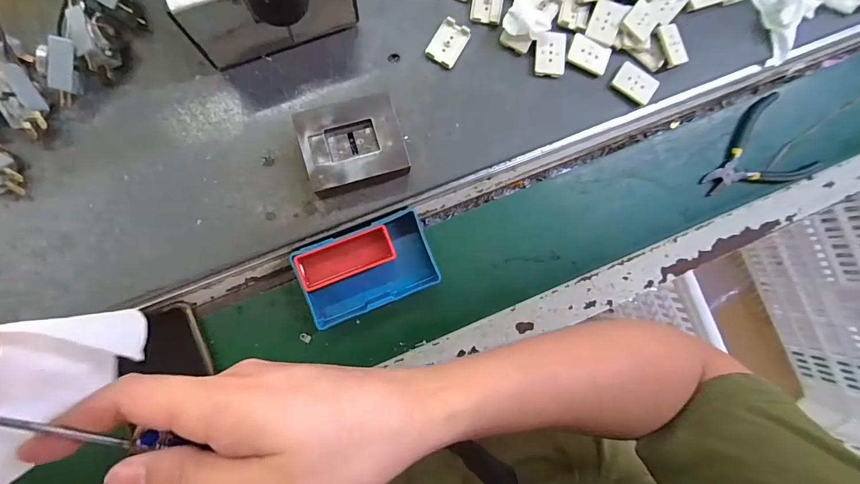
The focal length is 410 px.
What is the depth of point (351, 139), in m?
0.326
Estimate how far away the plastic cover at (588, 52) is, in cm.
37.0
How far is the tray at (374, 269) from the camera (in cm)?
36.4
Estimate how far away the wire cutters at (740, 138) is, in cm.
41.7
